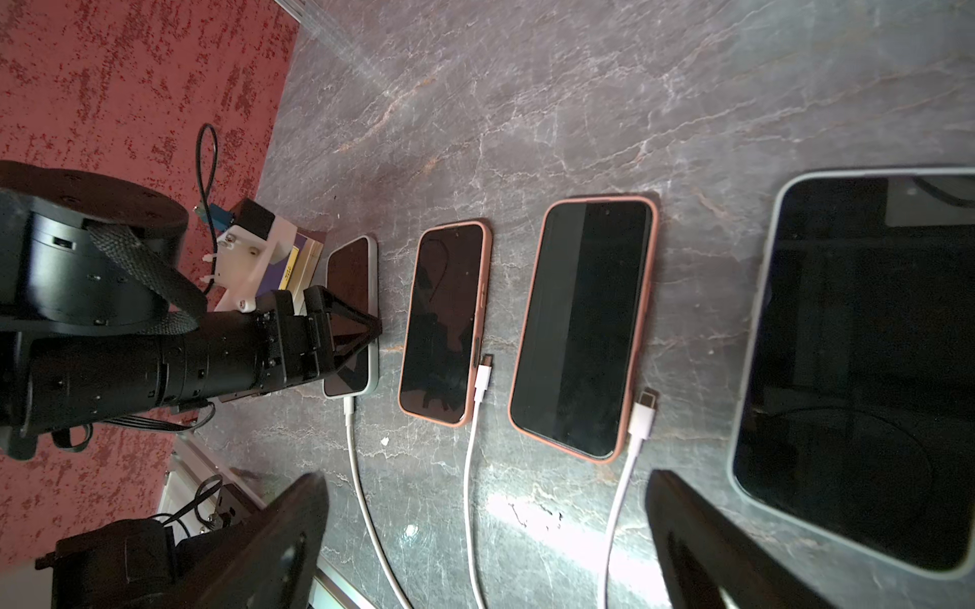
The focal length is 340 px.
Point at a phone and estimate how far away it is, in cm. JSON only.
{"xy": [594, 263], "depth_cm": 22.0}
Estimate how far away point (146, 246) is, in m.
0.175
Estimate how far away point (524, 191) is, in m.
0.271
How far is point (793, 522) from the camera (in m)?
0.150
